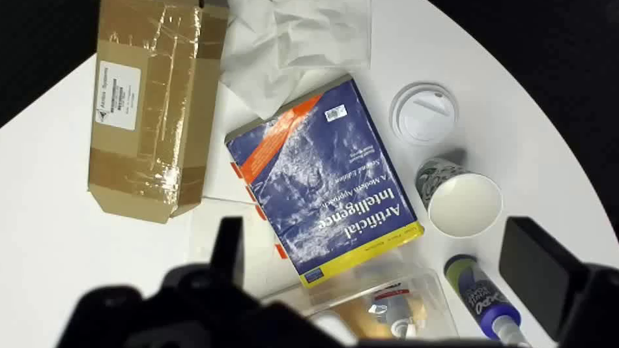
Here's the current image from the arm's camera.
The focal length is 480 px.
To centre the cup, which direction would be productive to pan, right or left? Answer in JSON.
Answer:
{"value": "right"}
Does a rightward nudge carry the cup toward the centre or away from the centre of the image? Answer in JSON.
Answer:
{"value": "away from the centre"}
Cutting away the image from the bottom up, is the bottle at (496, 315) gone before the cup? Answer in JSON.
Answer:
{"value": "yes"}
